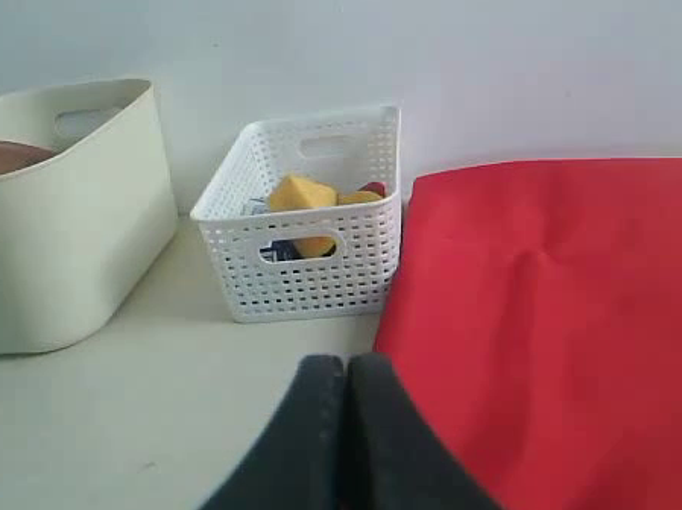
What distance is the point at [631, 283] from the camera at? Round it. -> 50 centimeters
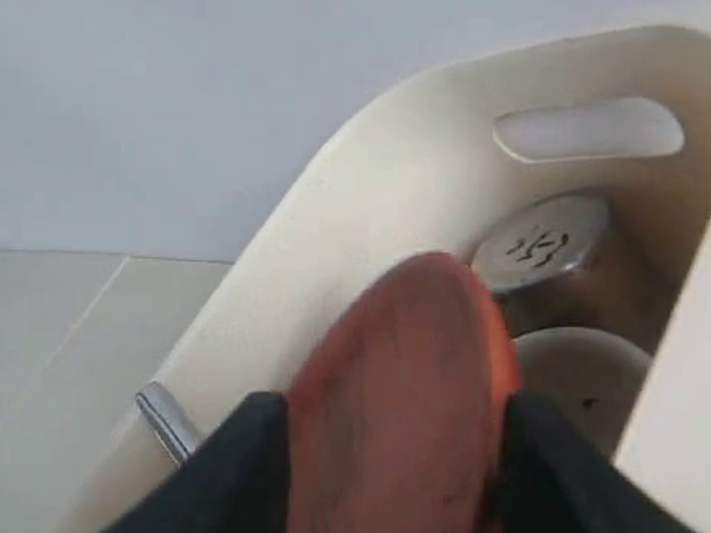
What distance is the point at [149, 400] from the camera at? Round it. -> 27 centimeters
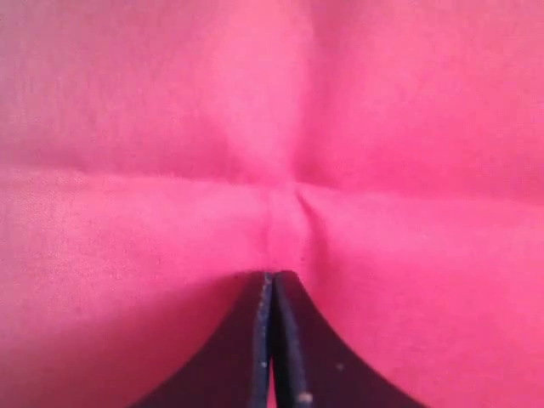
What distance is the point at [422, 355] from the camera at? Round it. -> 12 centimeters
